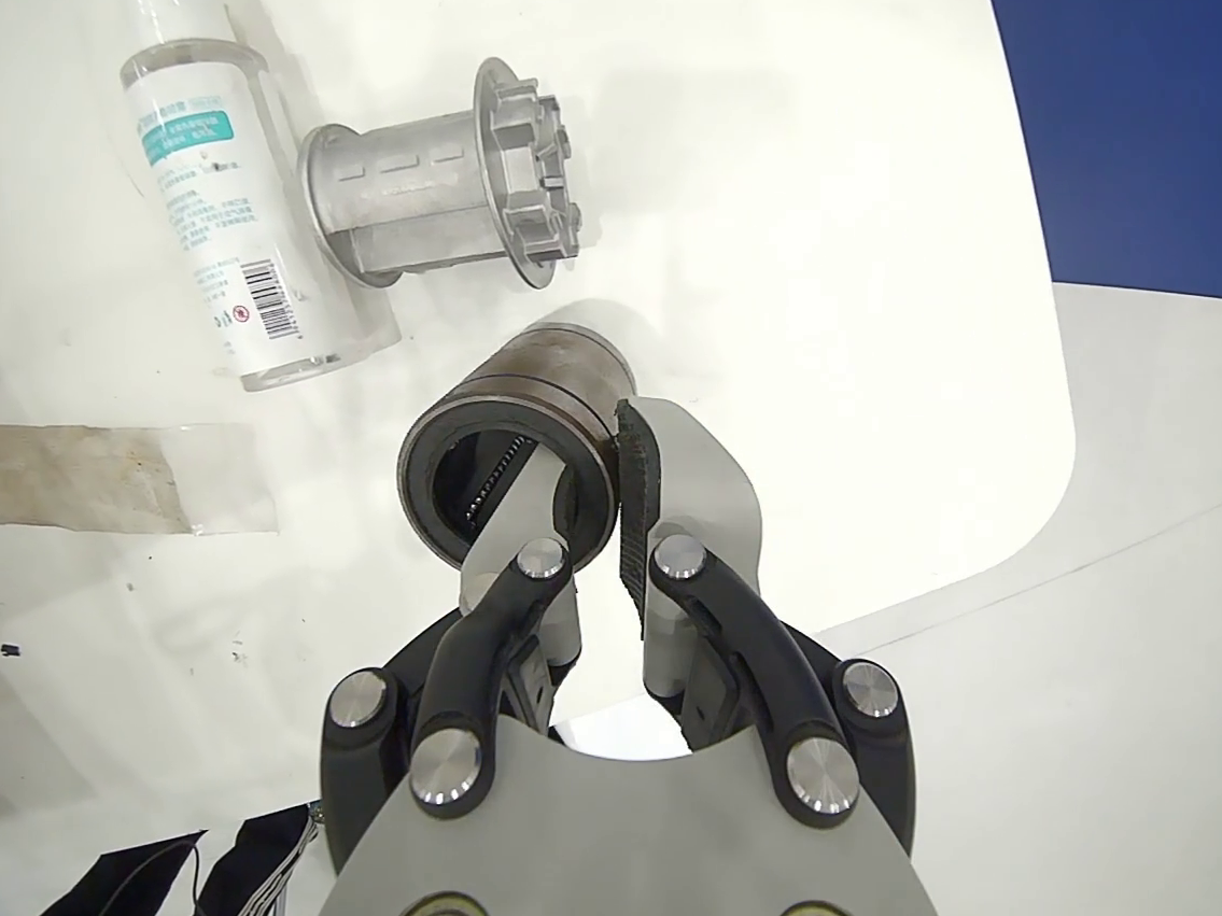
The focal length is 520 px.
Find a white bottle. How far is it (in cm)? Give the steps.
Position in the image: (215, 139)
Opposite edges: (152, 170), (286, 121)
Span in pixels = sqrt((286 - 152)^2 + (170 - 121)^2) = 143 px
True span: about 3.7 cm
Distance = focal length * true span / span in pixels = 520 * 3.7 / 143 = 13.5 cm
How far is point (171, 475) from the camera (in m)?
0.20
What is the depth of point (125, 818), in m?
0.26
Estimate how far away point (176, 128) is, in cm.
13.0
